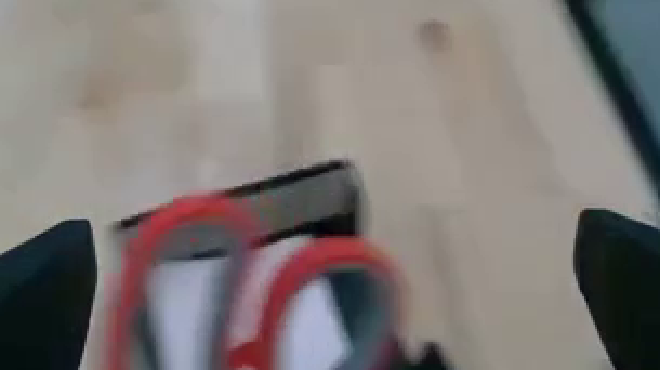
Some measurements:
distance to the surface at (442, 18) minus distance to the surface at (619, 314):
329 mm
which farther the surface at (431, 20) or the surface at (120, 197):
The surface at (431, 20)
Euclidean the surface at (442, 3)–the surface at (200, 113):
171 mm
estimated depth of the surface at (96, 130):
367 mm
